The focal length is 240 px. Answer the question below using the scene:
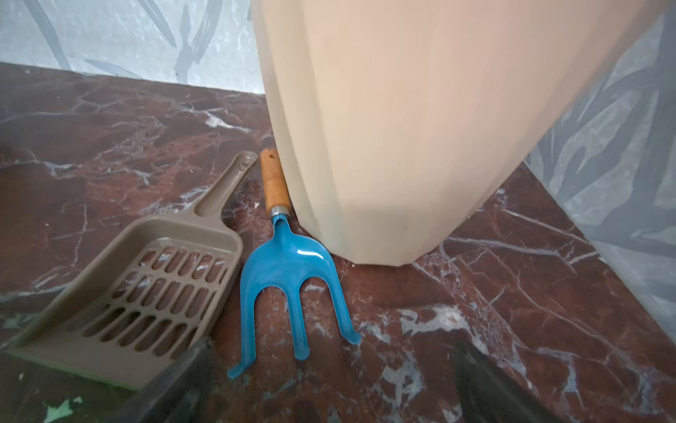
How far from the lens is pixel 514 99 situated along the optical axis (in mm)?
85

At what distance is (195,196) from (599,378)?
0.34 m

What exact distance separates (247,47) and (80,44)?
0.929ft

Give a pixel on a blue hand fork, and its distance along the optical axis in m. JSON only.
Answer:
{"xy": [289, 267], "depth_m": 0.183}

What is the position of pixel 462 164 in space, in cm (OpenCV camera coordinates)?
(5.9, -2.0, 10.6)

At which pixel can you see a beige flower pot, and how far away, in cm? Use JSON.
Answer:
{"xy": [421, 127], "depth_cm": 9.4}

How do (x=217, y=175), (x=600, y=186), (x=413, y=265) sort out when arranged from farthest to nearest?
(x=600, y=186) → (x=217, y=175) → (x=413, y=265)

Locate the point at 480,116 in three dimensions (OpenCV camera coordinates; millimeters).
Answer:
(57, -34, 89)

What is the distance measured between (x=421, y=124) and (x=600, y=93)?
1.355 feet

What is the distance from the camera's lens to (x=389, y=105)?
0.09 meters

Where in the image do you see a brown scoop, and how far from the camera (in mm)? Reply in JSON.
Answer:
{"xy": [146, 293], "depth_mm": 165}

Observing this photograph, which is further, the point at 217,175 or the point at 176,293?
the point at 217,175

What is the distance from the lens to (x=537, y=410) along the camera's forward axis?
6.1cm

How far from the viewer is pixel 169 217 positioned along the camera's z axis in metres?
0.18

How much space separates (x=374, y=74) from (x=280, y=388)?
0.16 m

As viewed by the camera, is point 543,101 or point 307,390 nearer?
point 543,101

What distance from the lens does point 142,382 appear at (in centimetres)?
12.1

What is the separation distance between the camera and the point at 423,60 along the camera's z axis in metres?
0.08

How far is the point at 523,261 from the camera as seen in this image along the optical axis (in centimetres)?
21.9

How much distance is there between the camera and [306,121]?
0.12m
